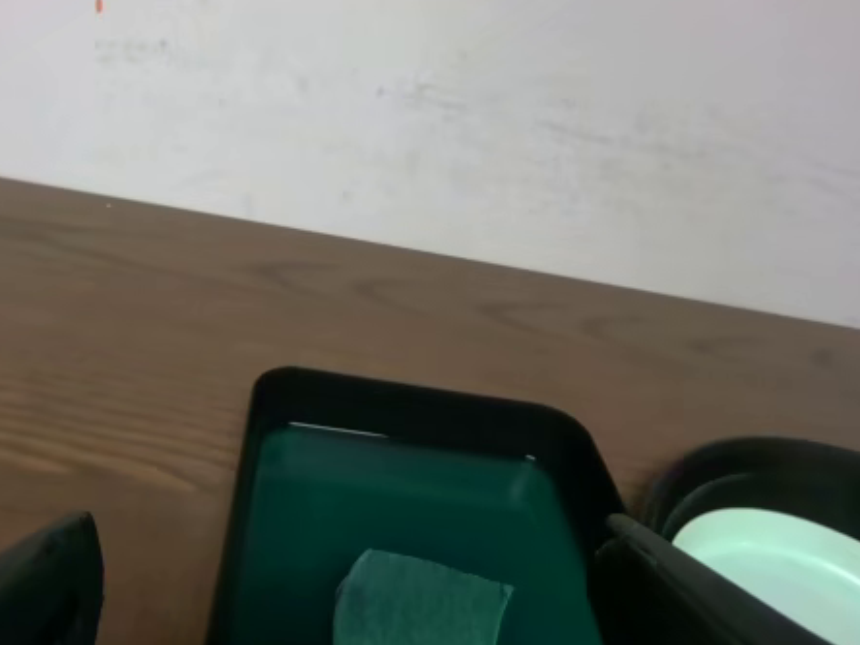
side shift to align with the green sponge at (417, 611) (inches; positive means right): +1.1
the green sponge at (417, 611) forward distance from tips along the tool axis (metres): 0.098
